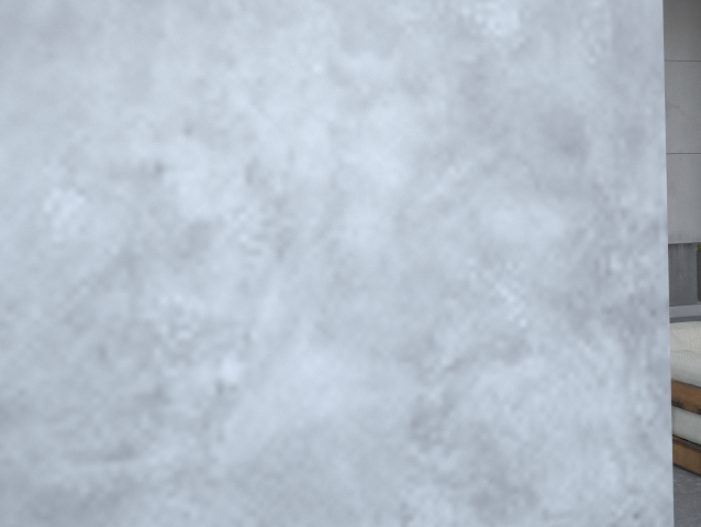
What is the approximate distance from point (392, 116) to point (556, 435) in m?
0.23

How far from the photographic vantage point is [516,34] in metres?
0.61

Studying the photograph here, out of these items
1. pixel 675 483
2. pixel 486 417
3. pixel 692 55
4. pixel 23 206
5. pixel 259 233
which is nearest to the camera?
pixel 23 206

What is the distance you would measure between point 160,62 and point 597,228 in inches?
11.6

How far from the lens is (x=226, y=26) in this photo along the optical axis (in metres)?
0.56

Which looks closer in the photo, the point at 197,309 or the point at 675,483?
the point at 197,309

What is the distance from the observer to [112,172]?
1.79 feet

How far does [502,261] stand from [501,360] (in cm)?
6

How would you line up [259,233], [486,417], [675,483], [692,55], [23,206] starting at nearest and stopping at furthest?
[23,206]
[259,233]
[486,417]
[675,483]
[692,55]

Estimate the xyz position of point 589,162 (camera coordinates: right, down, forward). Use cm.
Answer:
(16, -7, 63)

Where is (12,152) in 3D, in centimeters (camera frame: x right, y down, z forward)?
(-18, -6, 53)

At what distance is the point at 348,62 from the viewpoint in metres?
0.58

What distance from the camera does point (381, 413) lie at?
597 mm

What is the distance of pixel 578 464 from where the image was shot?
0.64m

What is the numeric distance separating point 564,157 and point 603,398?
16cm

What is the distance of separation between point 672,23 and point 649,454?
10092mm

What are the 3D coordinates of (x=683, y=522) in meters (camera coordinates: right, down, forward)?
(1.34, 1.04, 3.87)

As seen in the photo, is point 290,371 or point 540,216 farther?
point 540,216

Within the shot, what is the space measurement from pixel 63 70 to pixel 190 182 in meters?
0.09

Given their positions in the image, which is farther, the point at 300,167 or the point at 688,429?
the point at 688,429

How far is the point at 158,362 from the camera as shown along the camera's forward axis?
559 mm

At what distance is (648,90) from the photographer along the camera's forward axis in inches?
25.0

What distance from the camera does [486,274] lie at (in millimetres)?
610
